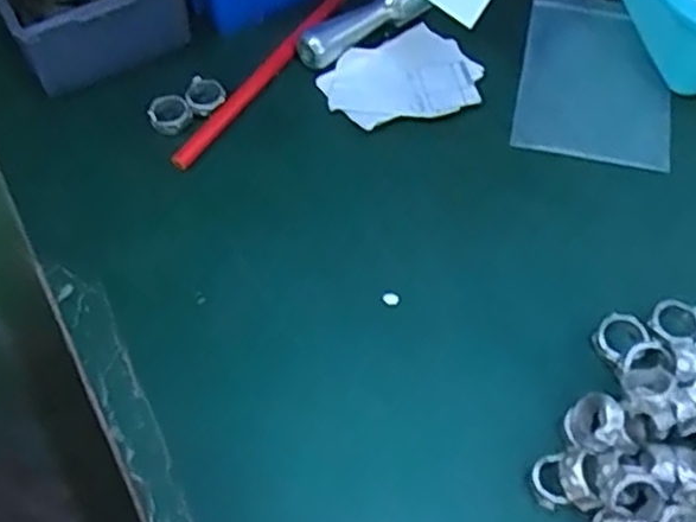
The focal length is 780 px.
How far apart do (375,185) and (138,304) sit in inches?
5.24

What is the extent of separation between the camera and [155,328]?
14.22 inches

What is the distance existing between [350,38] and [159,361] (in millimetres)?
208

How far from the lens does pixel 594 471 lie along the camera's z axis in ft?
1.027

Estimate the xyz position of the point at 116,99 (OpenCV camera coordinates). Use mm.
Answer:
(-127, -89, 424)

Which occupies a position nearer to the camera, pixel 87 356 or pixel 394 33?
pixel 87 356

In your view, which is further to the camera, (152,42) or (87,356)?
(152,42)

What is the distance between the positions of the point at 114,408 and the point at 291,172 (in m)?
0.150

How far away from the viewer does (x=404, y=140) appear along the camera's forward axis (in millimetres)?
417

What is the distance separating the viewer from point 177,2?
1.359 ft

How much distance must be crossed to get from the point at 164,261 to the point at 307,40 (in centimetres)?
14.4

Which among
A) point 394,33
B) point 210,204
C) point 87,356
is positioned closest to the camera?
point 87,356

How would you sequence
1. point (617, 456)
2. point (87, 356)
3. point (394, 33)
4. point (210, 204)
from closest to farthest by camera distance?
point (617, 456) < point (87, 356) < point (210, 204) < point (394, 33)

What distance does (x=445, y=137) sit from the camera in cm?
41.8

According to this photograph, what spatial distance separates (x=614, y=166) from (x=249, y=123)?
19.1 centimetres

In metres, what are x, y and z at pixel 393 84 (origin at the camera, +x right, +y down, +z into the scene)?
(0.024, -0.096, 0.431)

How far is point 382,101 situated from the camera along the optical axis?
425 millimetres

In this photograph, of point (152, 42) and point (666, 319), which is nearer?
point (666, 319)

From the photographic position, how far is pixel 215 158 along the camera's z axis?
16.13 inches

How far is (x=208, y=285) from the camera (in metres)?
0.374

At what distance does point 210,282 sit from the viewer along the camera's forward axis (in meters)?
0.375

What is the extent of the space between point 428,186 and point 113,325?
0.561ft

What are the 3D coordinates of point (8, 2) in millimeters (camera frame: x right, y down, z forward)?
(-171, -130, 387)
